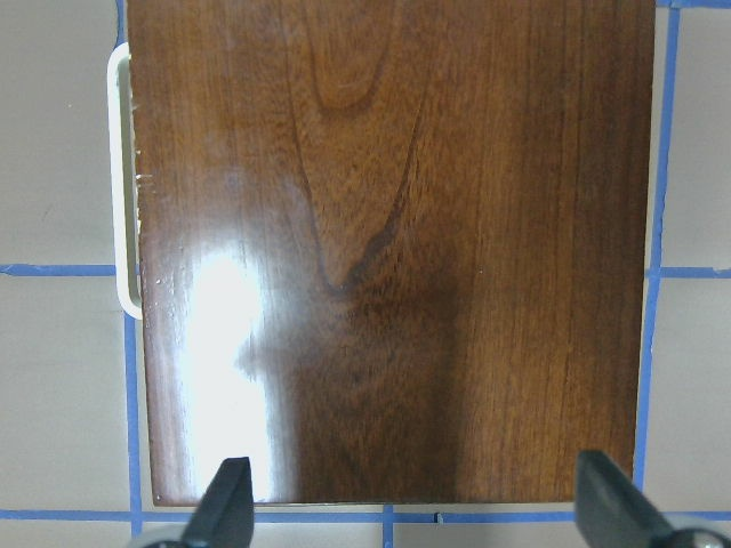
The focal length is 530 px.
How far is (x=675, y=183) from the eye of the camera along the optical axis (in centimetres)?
48.2

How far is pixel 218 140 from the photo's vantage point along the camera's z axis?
0.862ft

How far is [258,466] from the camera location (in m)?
0.282

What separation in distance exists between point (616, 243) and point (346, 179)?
0.142 m

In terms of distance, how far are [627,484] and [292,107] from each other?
215 mm

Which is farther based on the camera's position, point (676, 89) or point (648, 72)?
point (676, 89)

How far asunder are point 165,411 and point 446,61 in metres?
0.230

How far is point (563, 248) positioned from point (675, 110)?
0.985 ft

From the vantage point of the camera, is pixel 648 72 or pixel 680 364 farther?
pixel 680 364

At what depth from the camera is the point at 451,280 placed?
0.897 feet

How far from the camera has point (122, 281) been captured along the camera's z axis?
12.97 inches

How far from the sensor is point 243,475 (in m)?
0.137

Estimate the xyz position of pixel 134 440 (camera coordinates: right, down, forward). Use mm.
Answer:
(-220, 154, 498)

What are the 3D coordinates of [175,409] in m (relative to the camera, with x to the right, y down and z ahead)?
(-0.101, 0.070, 0.278)

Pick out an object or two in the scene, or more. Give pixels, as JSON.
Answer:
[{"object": "metal handle", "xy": [120, 184]}]

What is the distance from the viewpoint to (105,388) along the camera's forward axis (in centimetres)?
49.2

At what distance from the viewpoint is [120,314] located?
485 millimetres
